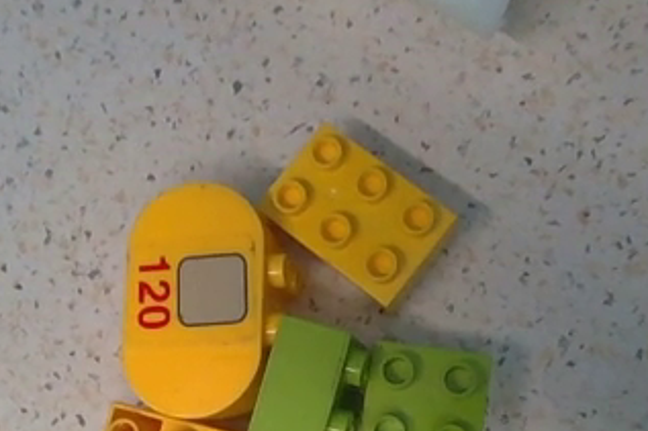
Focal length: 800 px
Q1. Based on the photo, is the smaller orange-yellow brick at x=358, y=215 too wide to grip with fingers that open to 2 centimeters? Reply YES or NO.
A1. YES.

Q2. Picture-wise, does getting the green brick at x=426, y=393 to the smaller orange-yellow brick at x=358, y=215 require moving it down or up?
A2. up

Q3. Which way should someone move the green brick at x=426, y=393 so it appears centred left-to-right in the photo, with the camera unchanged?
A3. left

